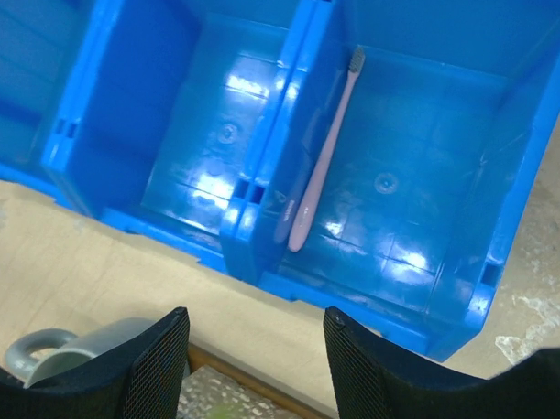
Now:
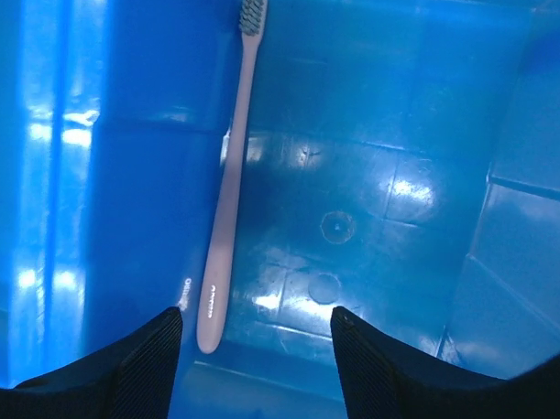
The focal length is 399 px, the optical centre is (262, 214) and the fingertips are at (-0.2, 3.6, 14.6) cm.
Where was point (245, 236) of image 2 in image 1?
[329, 183]
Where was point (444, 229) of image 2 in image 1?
[450, 191]
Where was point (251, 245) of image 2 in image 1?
[332, 189]
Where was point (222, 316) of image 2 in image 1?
[307, 229]
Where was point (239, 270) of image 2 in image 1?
[322, 203]
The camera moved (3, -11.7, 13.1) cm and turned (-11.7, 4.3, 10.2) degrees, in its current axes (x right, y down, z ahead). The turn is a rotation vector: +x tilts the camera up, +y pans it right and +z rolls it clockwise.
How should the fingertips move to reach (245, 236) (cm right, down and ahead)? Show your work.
In image 1: (329, 183)
Lens distortion: small
Corrected for the turn = (329, 183) rotated by (11.7, -4.3, -10.2) degrees = (287, 90)
Disparity in y = 90 − 236 = -146 px
Pixels from centre = 90 − 214 = -124 px
Depth = (focal length × move down − pixels from centre × move ahead) ÷ disparity = (399 × (-11.7) − (-124) × 13.1) ÷ (-146) = (-4668.3 − (-1624.4)) ÷ (-146) = -3043.9 ÷ (-146) = 20.8 cm
Right of the camera = (x − centre x) × depth ÷ focal length = (245 − 262) × 20.8 ÷ 399 = -0.9 cm
Down from the camera = (y − centre y) × depth ÷ focal length = (236 − 214) × 20.8 ÷ 399 = 1.1 cm
Offset = (right, down, depth) − fingertips = (-0.9, 1.1, 20.8) − (-0.2, 3.6, 14.6) = (-0.7, -2.5, 6.2) cm
Between the fingers? no
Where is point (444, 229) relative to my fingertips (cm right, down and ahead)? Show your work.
In image 1: (450, 191)
Lens distortion: small
Corrected for the turn = (450, 191) rotated by (11.7, -4.3, -10.2) degrees = (407, 78)
Disparity in y = 78 − 229 = -151 px
Pixels from centre = 78 − 214 = -136 px
Depth = (focal length × move down − pixels from centre × move ahead) ÷ disparity = (399 × (-11.7) − (-136) × 13.1) ÷ (-151) = (-4668.3 − (-1781.6)) ÷ (-151) = -2886.7 ÷ (-151) = 19.1 cm
Right of the camera = (x − centre x) × depth ÷ focal length = (444 − 262) × 19.1 ÷ 399 = 8.7 cm
Down from the camera = (y − centre y) × depth ÷ focal length = (229 − 214) × 19.1 ÷ 399 = 0.7 cm
Offset = (right, down, depth) − fingertips = (8.7, 0.7, 19.1) − (-0.2, 3.6, 14.6) = (8.9, -2.9, 4.5) cm
Between the fingers? no
